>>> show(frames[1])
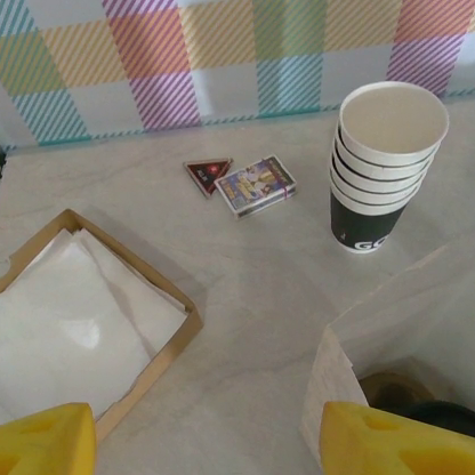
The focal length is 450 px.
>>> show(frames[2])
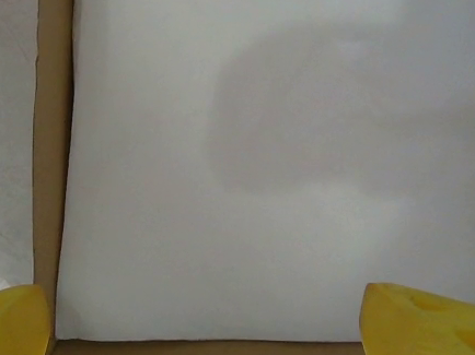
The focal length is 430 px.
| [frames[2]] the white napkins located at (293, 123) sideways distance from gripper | Right: 4.1 centimetres |
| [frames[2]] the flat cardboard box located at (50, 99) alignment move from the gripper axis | Left: 6.1 centimetres, up: 1.3 centimetres |
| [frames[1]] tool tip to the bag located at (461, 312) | 24.6 centimetres |
